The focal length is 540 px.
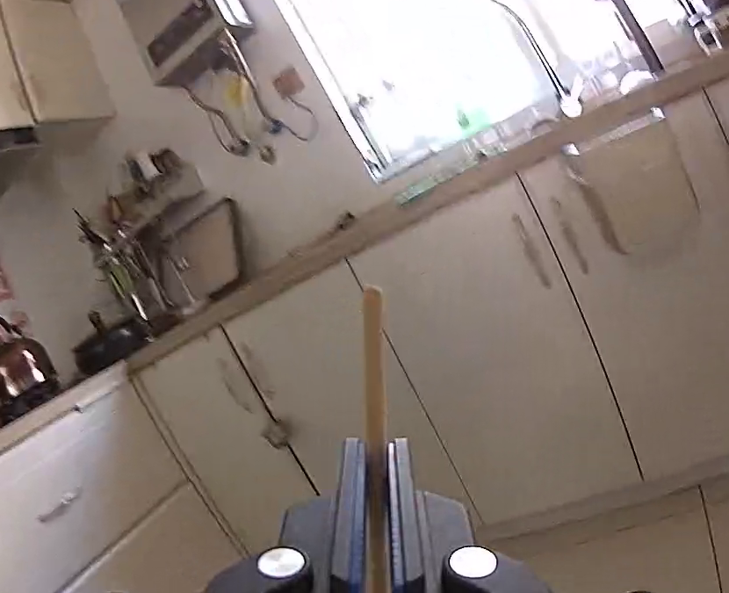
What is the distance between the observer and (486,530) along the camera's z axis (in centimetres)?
116.2

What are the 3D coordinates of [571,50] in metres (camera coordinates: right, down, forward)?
(0.582, -0.709, 1.350)

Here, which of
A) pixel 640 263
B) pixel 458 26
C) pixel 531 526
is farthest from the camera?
pixel 458 26

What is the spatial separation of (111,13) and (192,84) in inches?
20.30

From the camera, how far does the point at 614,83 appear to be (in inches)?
48.13

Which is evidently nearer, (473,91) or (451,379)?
(451,379)

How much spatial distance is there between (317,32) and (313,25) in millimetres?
31

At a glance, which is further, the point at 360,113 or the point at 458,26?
the point at 360,113

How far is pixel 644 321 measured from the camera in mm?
903

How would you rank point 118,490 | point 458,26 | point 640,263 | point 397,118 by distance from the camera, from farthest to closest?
point 397,118 > point 458,26 > point 118,490 > point 640,263

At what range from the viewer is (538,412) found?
3.394 feet

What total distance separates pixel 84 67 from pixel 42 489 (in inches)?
58.44

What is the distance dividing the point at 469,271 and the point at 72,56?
165.6 cm

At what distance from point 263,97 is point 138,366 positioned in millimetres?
917

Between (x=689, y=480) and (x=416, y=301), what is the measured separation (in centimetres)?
70.4

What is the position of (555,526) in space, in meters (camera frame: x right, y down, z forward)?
(0.427, 0.512, 1.079)

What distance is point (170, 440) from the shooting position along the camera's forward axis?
1.429 m

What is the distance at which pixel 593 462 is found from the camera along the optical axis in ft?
3.343

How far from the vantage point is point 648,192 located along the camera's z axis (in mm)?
739

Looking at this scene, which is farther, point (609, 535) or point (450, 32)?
point (450, 32)

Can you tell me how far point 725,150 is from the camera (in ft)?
2.500

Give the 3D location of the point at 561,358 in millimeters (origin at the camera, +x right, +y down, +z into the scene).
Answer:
(379, 118, 987)

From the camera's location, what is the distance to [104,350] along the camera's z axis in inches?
59.87
